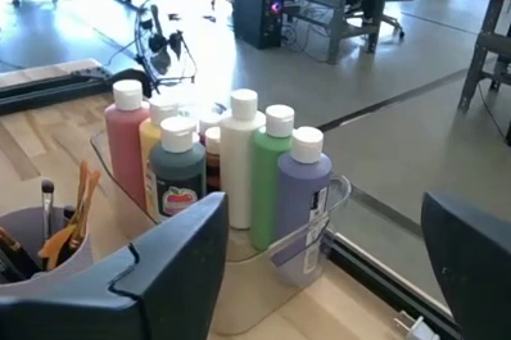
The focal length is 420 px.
[request] Would 'it's to the left of the small pink bottle at pixel [127, 112]' be a correct hint for locating the purple bottle at pixel [304, 164] in this photo?
[reply] no
[request] If the small pink bottle at pixel [127, 112] is tapped gently on its left side as the camera sees it, so it shifts a bit, are the purple bottle at pixel [304, 164] and the small pink bottle at pixel [127, 112] closer together or further apart afterwards?
[reply] closer together
